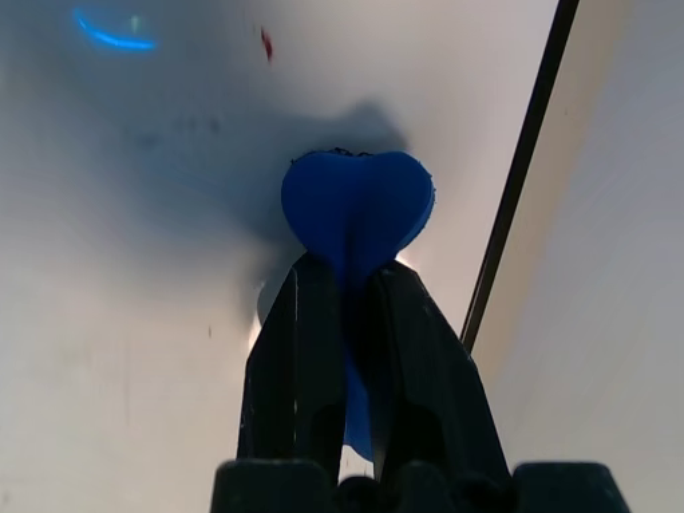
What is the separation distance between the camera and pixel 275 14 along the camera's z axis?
4.24 inches

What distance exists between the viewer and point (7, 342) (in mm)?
123

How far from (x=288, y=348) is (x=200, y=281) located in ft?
0.159

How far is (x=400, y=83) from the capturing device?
0.121m

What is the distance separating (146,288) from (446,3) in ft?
0.314

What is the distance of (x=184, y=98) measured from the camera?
0.363 ft

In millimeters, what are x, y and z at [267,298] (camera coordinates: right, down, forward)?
(-19, 11, 135)

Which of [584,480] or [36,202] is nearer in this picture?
[584,480]

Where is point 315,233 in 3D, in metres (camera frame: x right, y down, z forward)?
(-0.006, -0.005, 0.115)

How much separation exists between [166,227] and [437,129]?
0.227 ft

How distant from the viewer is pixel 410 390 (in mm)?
83

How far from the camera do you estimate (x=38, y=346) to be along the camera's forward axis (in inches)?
4.94

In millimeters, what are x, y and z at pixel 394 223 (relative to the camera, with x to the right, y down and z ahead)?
(11, -7, 112)

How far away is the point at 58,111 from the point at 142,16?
27 mm

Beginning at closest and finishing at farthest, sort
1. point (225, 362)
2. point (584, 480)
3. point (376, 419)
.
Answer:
point (584, 480)
point (376, 419)
point (225, 362)

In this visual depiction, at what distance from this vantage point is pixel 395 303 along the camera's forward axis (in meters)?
0.100

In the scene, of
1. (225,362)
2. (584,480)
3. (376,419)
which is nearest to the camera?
(584,480)

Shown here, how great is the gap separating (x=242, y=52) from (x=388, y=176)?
4.1 cm

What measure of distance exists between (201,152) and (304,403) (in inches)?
2.53

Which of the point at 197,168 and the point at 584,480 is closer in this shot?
the point at 584,480

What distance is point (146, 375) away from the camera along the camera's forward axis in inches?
5.36

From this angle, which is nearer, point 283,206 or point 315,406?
point 315,406

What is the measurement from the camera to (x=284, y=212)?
118mm
